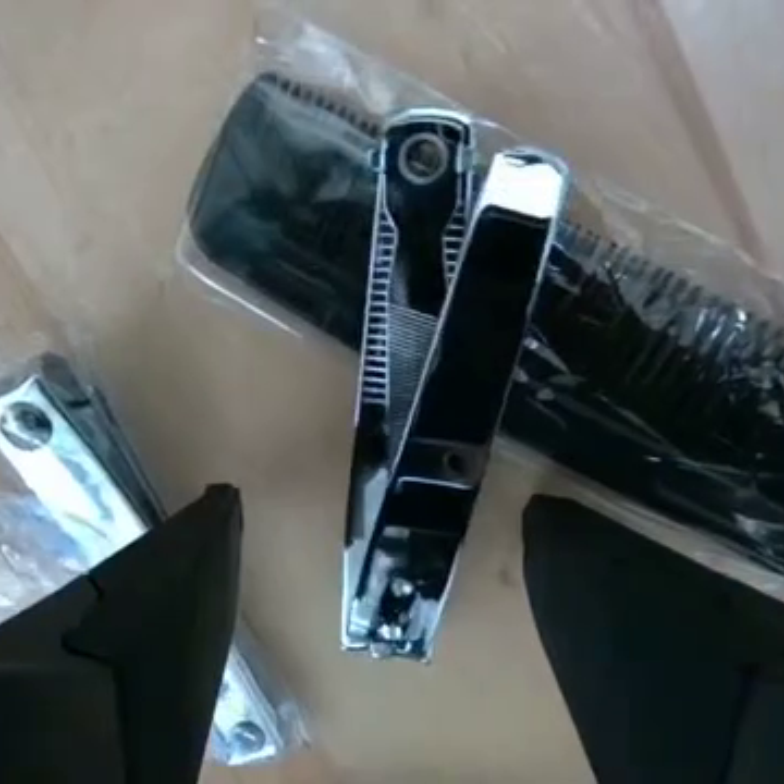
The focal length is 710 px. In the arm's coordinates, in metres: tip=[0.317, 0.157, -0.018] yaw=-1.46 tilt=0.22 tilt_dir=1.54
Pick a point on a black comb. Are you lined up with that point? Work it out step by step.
Black comb: pixel (676, 399)
Where the gripper would land: (384, 515)
Gap right in the picture ≈ 0.036 m
Gap up in the picture ≈ 0.024 m
Picture right, in the arm's axes = (cos(yaw), sin(yaw)) = (cos(-1.46), sin(-1.46)) = (0.111, -0.994)
Picture up, in the arm's axes = (-sin(yaw), cos(yaw)) = (0.994, 0.111)
Move = gap right × picture right + gap up × picture up = 0.036 × (0.111, -0.994) + 0.024 × (0.994, 0.111) = (0.028, -0.033) m
Target = tip + move = (0.317, 0.157) + (0.028, -0.033) = (0.345, 0.124) m
Distance to move = √(0.028² + (-0.033)²) = 0.043 m
Lined up (within 0.02 m)? 0.043 ≥ 0.02, so no
